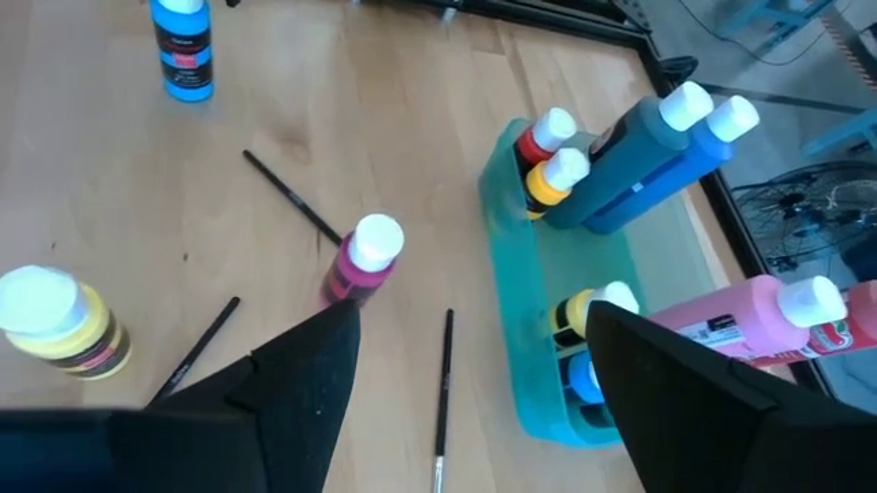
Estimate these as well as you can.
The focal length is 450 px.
the pink bottle at (754, 319) from gripper fingertips:
256 millimetres
